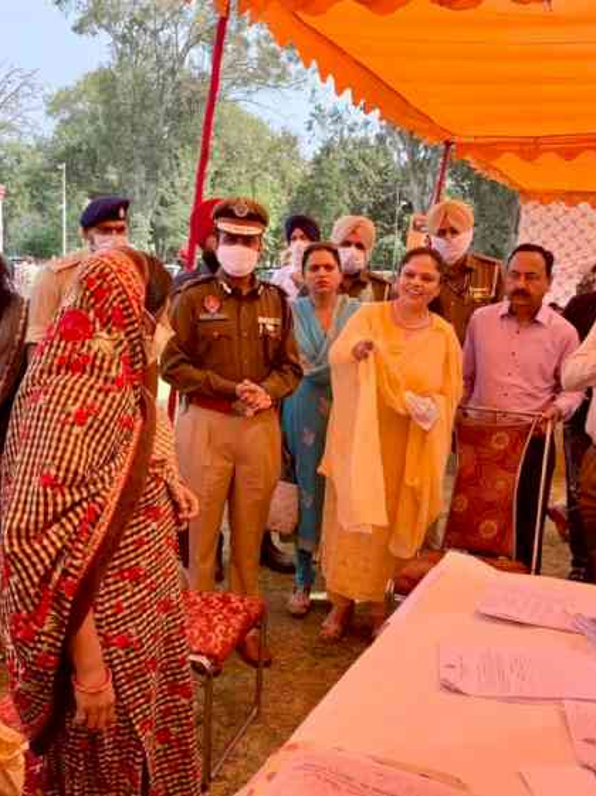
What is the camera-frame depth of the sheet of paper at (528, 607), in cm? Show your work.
Edge pixels: (481, 599), (578, 617)
Actual size parallel to the image plane ≈ 22.8 cm
Size in pixels = √((578 - 481)² + (617 - 599)²) = 99 px
Focal length ≈ 790 px
Depth = focal length × actual size / size in pixels = 790 × 22.8 / 99 = 181.9 cm
